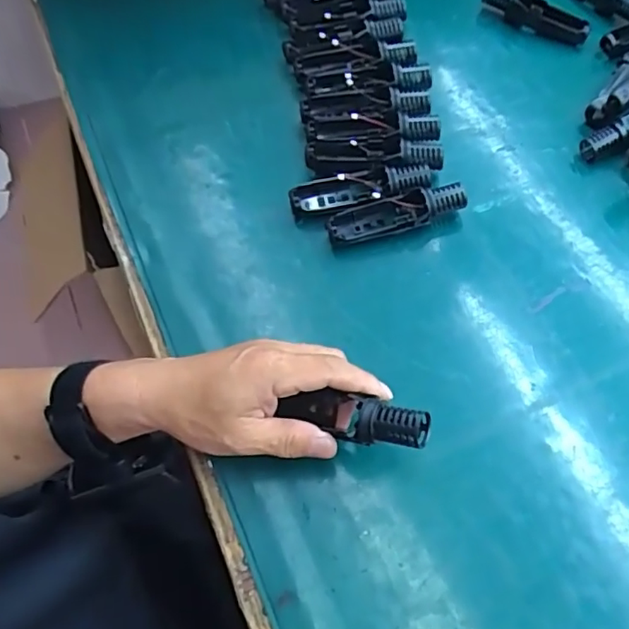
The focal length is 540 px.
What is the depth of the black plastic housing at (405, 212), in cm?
46.3
